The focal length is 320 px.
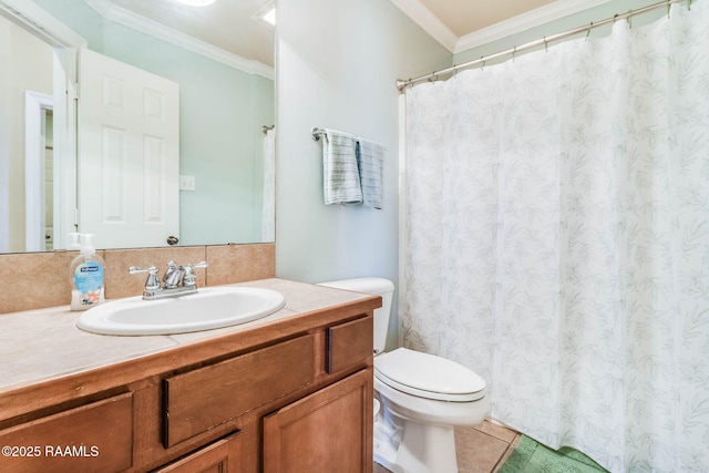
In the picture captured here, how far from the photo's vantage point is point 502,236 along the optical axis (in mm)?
1606

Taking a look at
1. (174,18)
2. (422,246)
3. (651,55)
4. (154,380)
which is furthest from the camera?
(422,246)

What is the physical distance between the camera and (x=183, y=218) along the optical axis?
3.65 feet

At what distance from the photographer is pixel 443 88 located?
1.81 meters

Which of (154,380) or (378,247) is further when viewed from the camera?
(378,247)

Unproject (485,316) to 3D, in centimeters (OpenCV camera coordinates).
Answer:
(69, 42, 168)

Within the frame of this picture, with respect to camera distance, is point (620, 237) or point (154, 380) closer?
point (154, 380)

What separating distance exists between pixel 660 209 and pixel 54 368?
188 cm

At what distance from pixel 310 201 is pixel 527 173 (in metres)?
1.04

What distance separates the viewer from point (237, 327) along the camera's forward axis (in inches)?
26.6

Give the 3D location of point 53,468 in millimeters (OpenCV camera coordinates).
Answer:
(-414, 319, 444)

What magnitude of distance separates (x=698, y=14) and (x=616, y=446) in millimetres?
1733

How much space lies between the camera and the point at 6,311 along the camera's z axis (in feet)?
2.60

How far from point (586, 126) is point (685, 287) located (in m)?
0.74

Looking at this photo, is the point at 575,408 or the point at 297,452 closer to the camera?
the point at 297,452

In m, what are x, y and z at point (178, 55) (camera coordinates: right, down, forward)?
(-0.60, -0.62, 1.10)

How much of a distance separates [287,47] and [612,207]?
1.52 meters

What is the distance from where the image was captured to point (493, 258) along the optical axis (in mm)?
1655

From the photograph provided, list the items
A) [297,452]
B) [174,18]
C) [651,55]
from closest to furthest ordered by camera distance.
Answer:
[297,452]
[174,18]
[651,55]

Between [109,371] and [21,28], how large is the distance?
94cm

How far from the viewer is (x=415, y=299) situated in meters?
1.91

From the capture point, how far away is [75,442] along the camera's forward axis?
0.46m

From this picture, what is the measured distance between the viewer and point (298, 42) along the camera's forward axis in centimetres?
140
